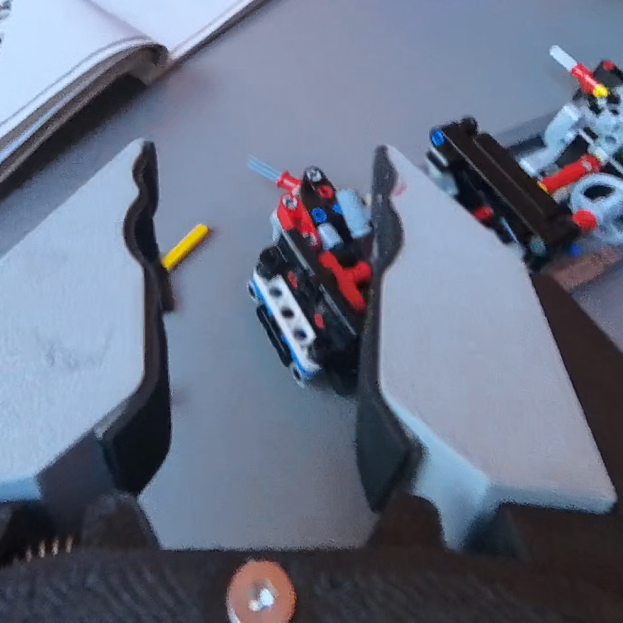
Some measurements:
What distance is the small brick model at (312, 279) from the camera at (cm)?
17.5
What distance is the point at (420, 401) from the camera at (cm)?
7.6
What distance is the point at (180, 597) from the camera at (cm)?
5.5
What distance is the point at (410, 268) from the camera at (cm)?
9.5
